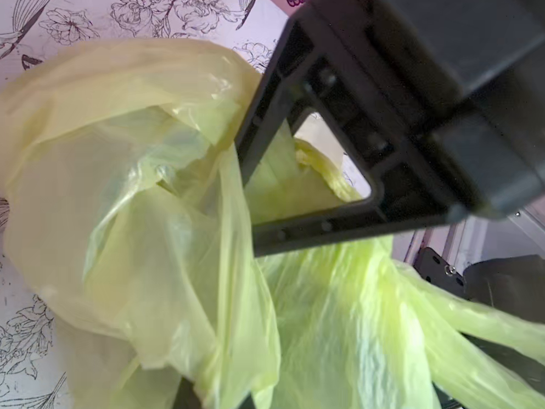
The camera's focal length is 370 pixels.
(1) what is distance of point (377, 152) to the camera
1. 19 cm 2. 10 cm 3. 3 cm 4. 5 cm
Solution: 2
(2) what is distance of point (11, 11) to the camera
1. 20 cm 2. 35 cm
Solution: 2
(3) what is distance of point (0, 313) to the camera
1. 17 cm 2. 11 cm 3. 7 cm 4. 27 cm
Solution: 4
